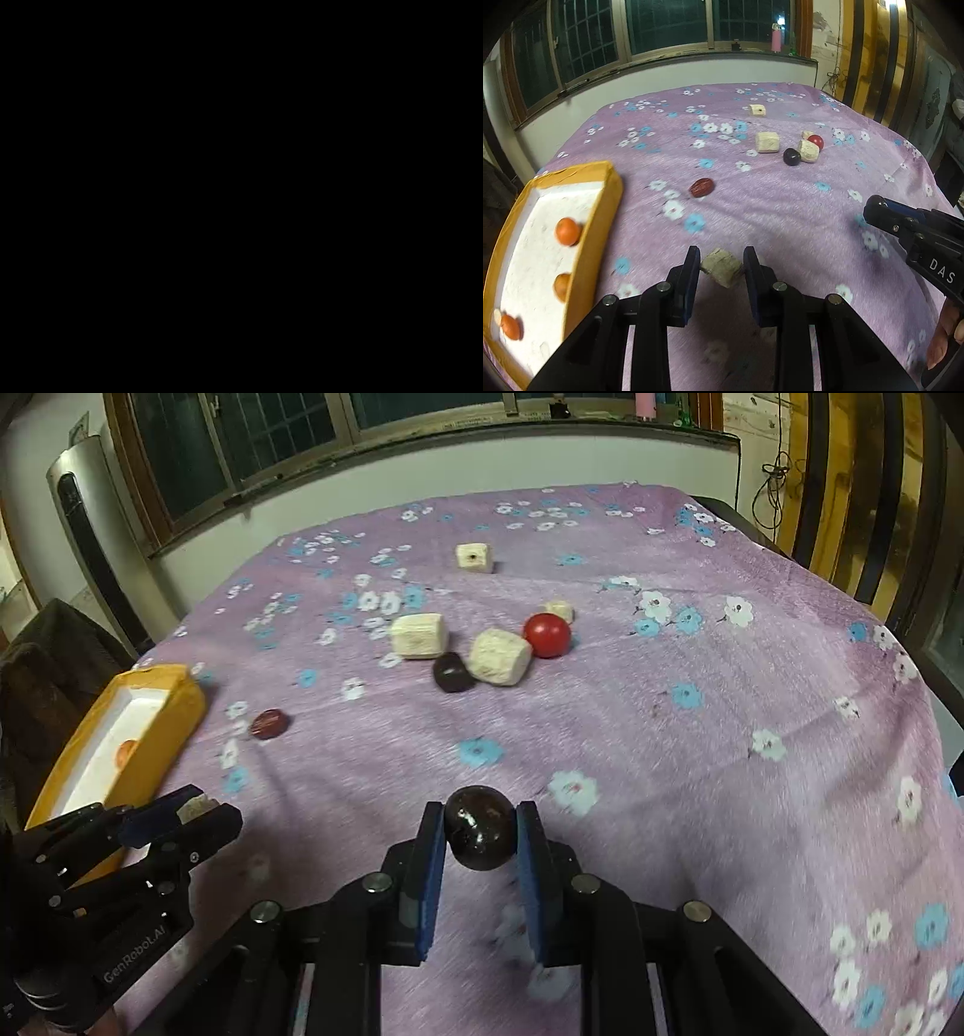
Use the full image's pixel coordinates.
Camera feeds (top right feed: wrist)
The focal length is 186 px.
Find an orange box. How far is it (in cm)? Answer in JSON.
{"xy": [603, 211], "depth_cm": 16.3}
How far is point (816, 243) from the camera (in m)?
0.159
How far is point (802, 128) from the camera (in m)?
0.298
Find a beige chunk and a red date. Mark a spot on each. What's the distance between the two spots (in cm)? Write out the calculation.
Beige chunk: pixel (722, 268), depth ≈ 10.7 cm
Red date: pixel (702, 187), depth ≈ 19.8 cm
Difference across the image ≈ 6.0 cm
Depth difference = 19.8 − 10.7 = 9.1 cm
Straight-line distance = √(difference across the image² + depth difference²) = √(6.0² + 9.1²) = 10.9 cm
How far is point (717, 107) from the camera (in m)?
0.389
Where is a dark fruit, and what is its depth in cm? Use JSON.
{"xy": [792, 156], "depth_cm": 22.6}
